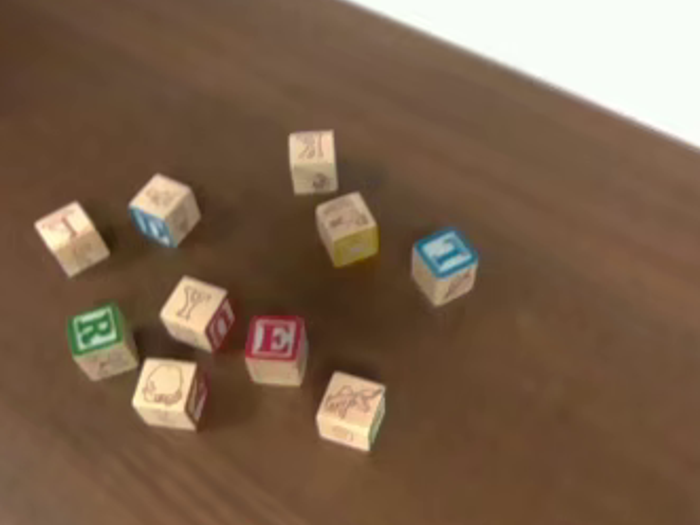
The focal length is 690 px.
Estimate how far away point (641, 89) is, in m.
0.498
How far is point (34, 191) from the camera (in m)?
0.493
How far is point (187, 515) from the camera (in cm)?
37.6
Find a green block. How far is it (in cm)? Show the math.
Location: (96, 333)
Edges: (71, 338), (123, 321)
Apparent size = sqrt((123 - 71)^2 + (338 - 321)^2) = 55 px
Actual size: about 3.1 cm
Distance = focal length * actual size / apparent size = 690 * 3.1 / 55 = 38.9 cm
